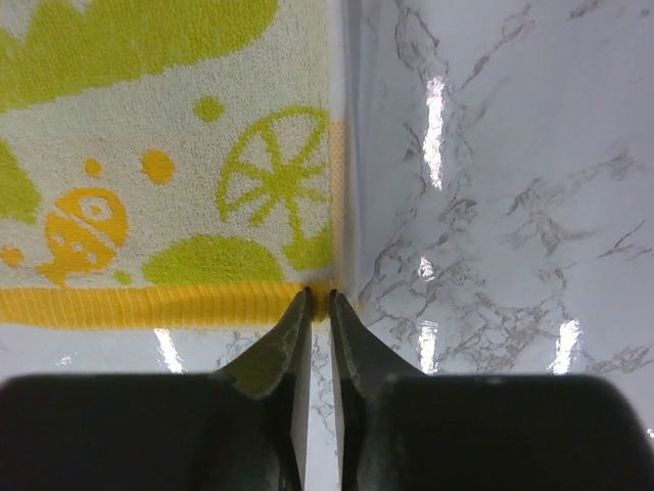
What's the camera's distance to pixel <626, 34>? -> Estimated at 10.8 cm.
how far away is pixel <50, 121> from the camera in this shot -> Maybe 12.9 cm.
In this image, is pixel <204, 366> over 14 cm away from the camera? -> Yes
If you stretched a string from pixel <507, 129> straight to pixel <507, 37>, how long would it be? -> That's roughly 2.6 cm.
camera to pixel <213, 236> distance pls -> It's 14.3 cm away.
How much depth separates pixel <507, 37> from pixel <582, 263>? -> Roughly 2.9 cm farther from the camera.
